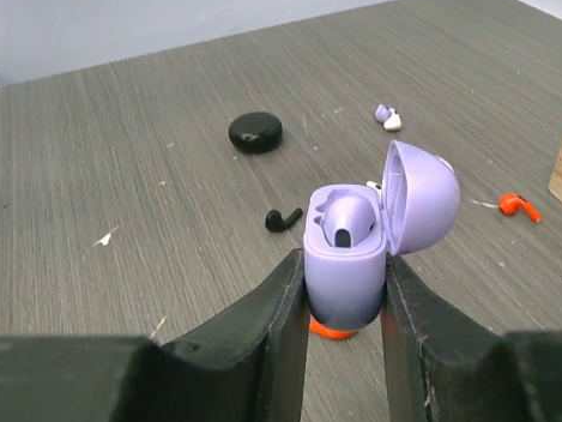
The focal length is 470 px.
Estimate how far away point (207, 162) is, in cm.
41.8
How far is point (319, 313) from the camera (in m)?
0.118
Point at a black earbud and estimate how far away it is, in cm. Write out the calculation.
Pixel: (277, 223)
Edges: (264, 222), (298, 219)
Apparent span = sqrt((298 - 264)^2 + (222 - 219)^2) = 34 px
True span: about 2.6 cm
Distance from the camera = focal length * true span / apparent span = 470 * 2.6 / 34 = 35.9 cm
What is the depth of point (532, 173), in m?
0.395
